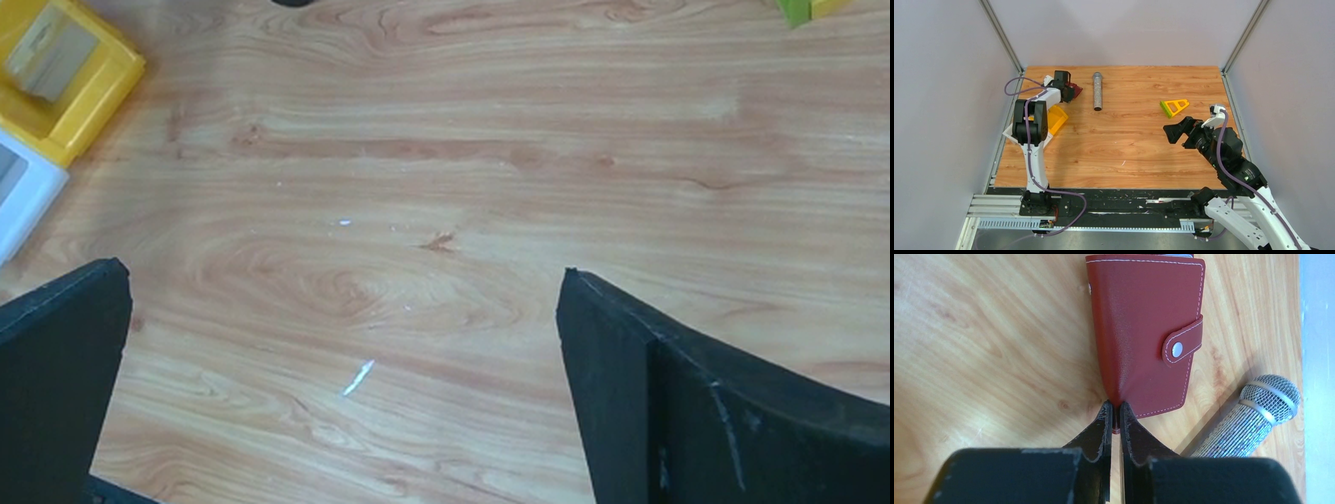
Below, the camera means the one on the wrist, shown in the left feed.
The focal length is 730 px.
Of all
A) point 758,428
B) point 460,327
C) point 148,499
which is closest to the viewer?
point 758,428

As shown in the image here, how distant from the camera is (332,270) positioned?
1.610ft

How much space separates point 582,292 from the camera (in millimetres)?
135

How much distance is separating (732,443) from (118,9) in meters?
0.739

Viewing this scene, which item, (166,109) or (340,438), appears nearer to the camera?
(340,438)

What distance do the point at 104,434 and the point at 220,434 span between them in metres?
0.114

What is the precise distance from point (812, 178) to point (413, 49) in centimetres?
26.3

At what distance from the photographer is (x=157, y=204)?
581 mm

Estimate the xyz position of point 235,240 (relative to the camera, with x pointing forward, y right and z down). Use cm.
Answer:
(53.4, -15.7, -0.8)

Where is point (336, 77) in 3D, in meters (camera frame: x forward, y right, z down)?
(0.534, -0.082, -0.131)

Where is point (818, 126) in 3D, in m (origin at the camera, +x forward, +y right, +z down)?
(0.388, 0.189, -0.065)

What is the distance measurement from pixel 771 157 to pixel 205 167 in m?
0.402

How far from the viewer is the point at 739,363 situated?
0.099 metres

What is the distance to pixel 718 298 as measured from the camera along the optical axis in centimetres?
38.7

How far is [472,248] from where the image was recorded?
0.452 meters

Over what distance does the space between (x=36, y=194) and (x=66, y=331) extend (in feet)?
1.883

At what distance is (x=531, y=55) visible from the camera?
0.468 m

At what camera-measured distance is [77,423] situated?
0.393ft

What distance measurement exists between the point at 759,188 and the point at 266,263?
1.041ft

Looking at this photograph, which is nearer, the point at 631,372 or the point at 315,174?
the point at 631,372

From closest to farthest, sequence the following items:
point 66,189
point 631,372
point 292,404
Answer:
point 631,372 < point 292,404 < point 66,189

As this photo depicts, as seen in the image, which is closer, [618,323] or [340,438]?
[618,323]

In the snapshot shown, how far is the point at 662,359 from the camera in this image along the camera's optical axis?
0.100 metres
